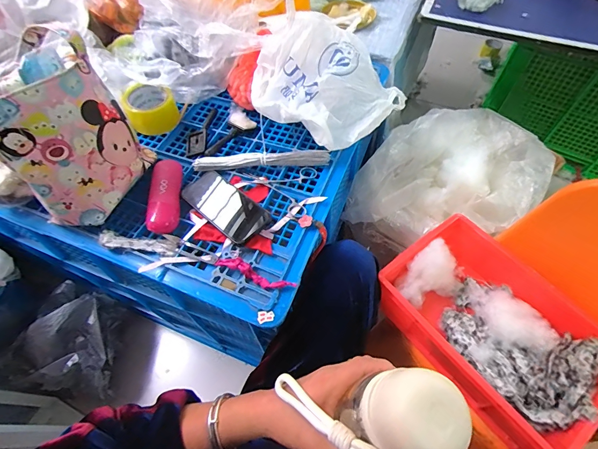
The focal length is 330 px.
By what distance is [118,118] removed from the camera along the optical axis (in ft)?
1.739

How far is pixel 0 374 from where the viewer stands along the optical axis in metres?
0.699

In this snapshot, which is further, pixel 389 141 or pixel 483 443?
pixel 389 141

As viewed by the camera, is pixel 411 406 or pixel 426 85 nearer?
pixel 411 406

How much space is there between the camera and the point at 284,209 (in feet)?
1.900

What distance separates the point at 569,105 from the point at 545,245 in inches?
27.70

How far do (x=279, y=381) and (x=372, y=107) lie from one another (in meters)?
0.503

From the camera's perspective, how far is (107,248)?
527 millimetres

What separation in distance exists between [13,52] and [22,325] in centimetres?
55.1

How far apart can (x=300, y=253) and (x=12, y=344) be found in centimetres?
70.1

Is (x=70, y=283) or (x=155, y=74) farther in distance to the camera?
(x=70, y=283)

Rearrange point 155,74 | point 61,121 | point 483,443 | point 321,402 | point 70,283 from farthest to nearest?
point 70,283
point 155,74
point 483,443
point 61,121
point 321,402

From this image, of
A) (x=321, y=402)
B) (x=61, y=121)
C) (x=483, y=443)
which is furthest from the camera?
(x=483, y=443)

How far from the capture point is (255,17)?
632 mm

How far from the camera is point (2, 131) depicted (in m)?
0.428

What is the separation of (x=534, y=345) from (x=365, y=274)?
0.307m

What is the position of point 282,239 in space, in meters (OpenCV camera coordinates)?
(-0.028, 0.024, 0.549)

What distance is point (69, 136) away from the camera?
0.472m

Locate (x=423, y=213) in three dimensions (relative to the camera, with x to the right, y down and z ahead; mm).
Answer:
(290, -26, 776)

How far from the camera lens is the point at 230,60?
64.2cm

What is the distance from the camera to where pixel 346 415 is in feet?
1.080

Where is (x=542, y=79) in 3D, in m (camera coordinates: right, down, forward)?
(0.764, -0.454, 1.041)

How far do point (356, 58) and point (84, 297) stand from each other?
79.9cm
